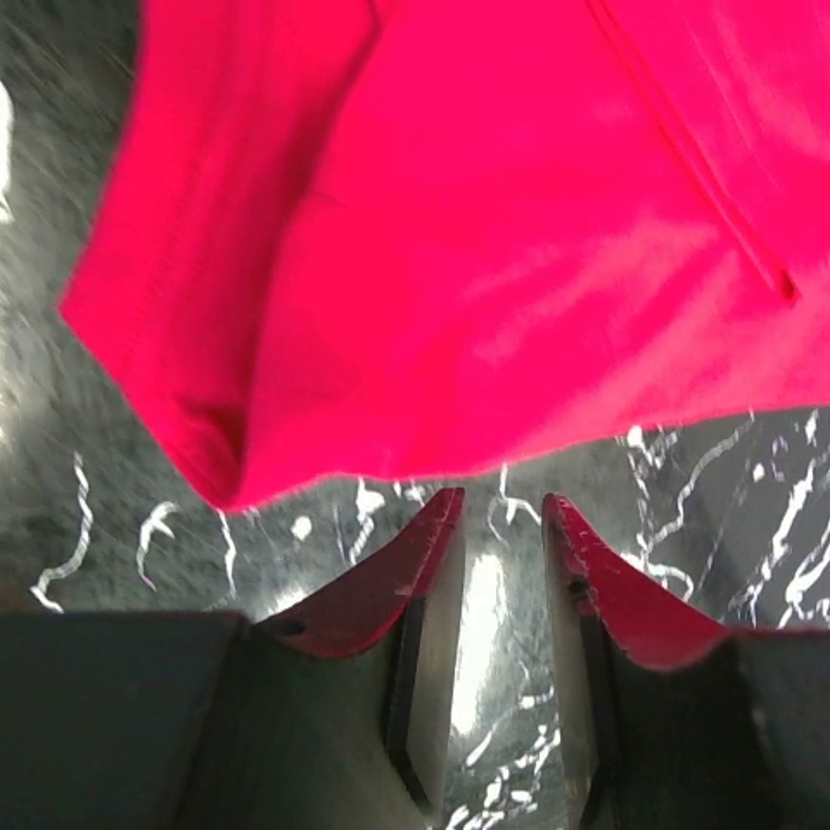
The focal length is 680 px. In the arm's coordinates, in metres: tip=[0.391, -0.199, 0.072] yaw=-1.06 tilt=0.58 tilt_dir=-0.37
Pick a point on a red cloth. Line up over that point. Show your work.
Red cloth: at (419, 237)
Spot straight below the gripper: (435, 425)
Offset right in the image ~ 0.000 m
Offset up in the image ~ 0.049 m
Image right, in the arm's axes = (cos(yaw), sin(yaw)) = (cos(-1.06), sin(-1.06)) = (0.489, -0.872)
Image up, in the arm's axes = (-sin(yaw), cos(yaw)) = (0.872, 0.489)
Move = offset right * image right + offset up * image up = 0.000 * (0.489, -0.872) + 0.049 * (0.872, 0.489) = (0.043, 0.024) m
Target = tip + move = (0.391, -0.199) + (0.043, 0.024) = (0.434, -0.175) m
Distance to move = sqrt(0.043**2 + 0.024**2) = 0.049 m
Lined up already (within 0.02 m)? 0.049 >= 0.02, so no
